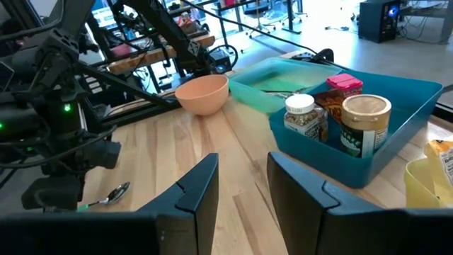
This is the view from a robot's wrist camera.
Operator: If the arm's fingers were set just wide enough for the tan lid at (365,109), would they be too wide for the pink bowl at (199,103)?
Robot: No
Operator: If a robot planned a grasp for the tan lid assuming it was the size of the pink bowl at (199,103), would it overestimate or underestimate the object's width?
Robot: Overestimate
